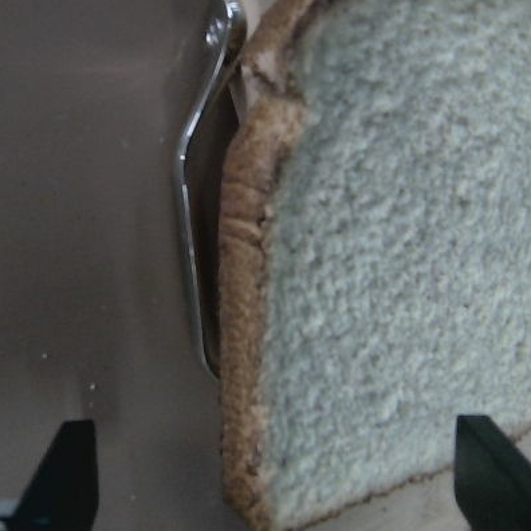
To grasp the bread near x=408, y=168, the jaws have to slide right.
